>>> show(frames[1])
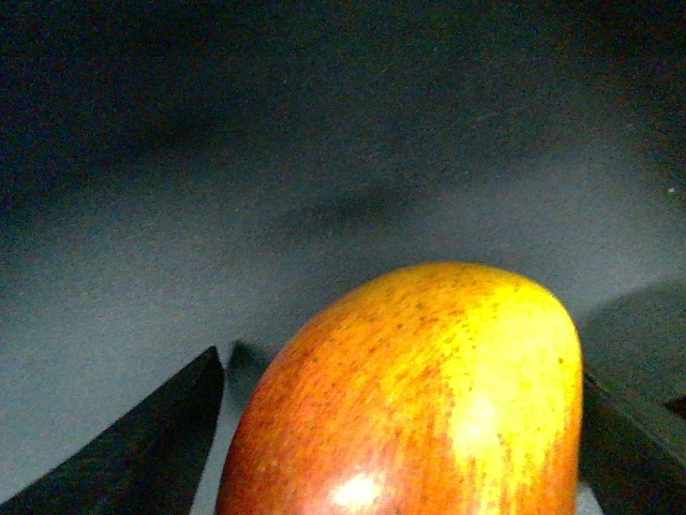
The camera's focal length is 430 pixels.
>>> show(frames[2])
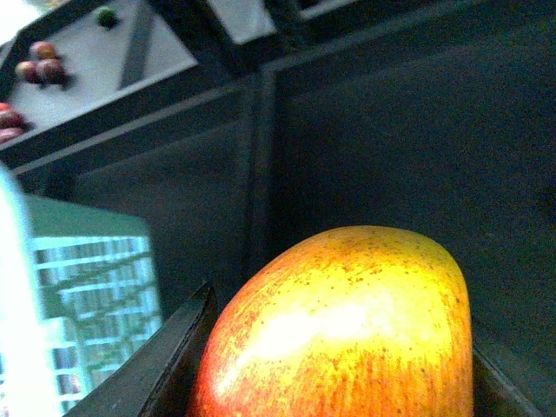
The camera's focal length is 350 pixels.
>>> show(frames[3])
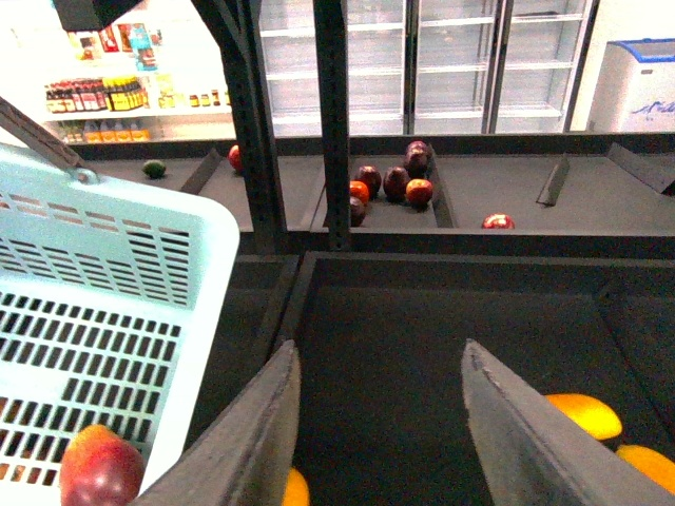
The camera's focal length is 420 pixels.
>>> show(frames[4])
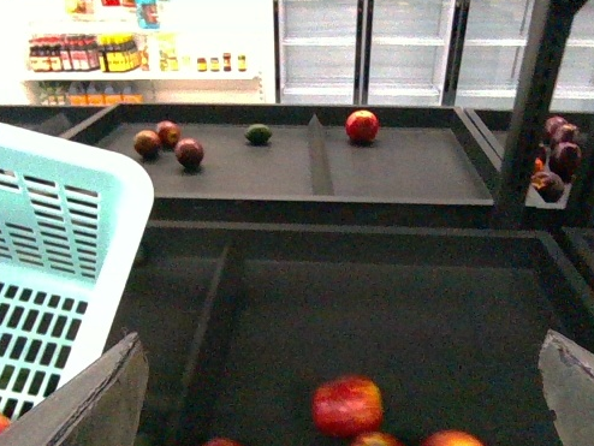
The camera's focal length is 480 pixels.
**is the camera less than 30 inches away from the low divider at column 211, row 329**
Yep

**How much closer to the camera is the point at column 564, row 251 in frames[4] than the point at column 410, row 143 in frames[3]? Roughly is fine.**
18 inches

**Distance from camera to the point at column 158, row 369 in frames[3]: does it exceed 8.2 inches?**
Yep

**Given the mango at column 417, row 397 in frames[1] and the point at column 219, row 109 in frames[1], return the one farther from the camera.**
The point at column 219, row 109 in frames[1]

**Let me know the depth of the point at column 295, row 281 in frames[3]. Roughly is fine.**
Around 32 inches

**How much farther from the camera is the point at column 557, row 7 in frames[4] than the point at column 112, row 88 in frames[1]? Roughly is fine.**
25 inches

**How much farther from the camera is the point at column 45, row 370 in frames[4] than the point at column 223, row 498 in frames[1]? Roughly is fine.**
15 inches

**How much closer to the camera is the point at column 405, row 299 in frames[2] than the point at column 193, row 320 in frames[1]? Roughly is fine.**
2 inches

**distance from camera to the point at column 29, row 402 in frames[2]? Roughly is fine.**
Around 6 inches

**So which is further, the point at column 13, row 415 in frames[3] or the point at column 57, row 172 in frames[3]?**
The point at column 13, row 415 in frames[3]

